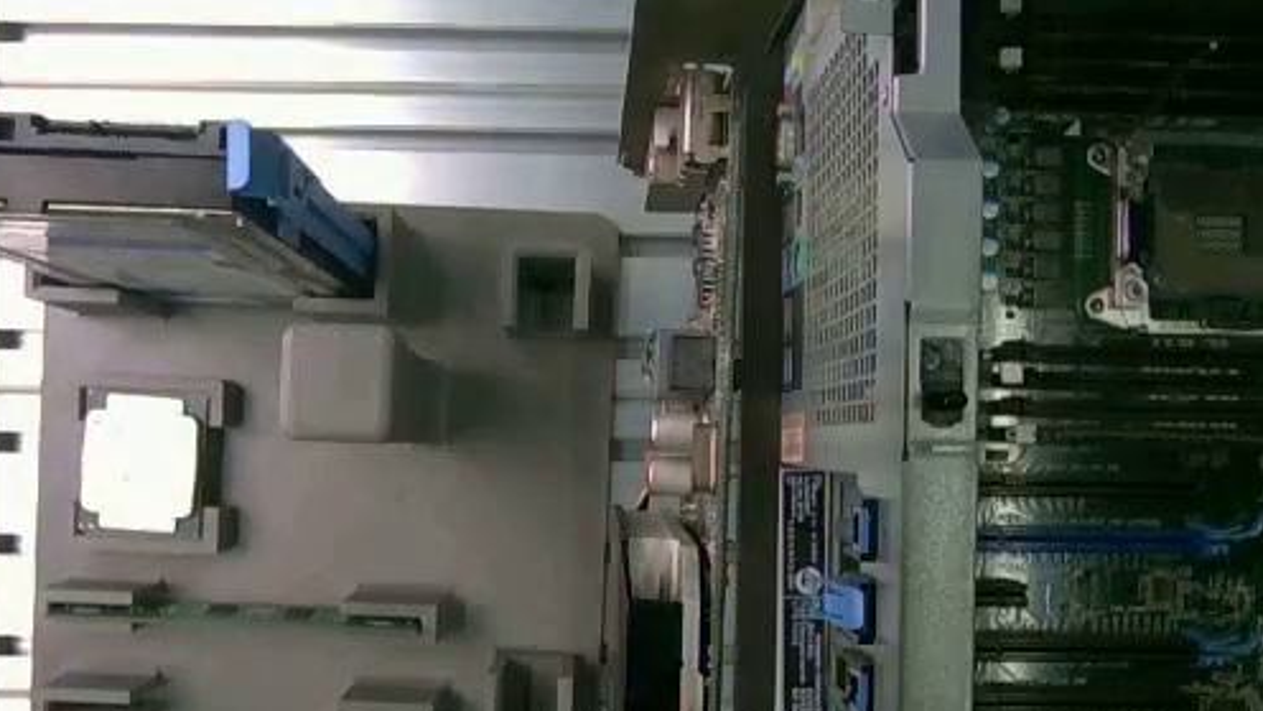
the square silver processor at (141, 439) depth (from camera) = 369 mm.
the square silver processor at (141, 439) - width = 44 mm.
